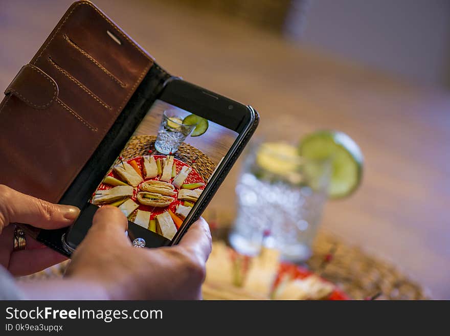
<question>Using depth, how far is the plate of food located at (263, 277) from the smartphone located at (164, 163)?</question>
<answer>17.2 cm.</answer>
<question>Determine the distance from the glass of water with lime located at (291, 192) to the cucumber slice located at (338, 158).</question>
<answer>5.3 cm.</answer>
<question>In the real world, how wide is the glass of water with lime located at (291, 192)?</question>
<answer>9.1 cm.</answer>
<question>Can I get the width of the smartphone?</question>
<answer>7.9 cm.</answer>
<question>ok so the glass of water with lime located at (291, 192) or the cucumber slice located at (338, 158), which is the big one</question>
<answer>The glass of water with lime.</answer>
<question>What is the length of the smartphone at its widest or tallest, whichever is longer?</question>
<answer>14.7 cm.</answer>
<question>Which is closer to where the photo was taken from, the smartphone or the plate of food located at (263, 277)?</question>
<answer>The smartphone.</answer>
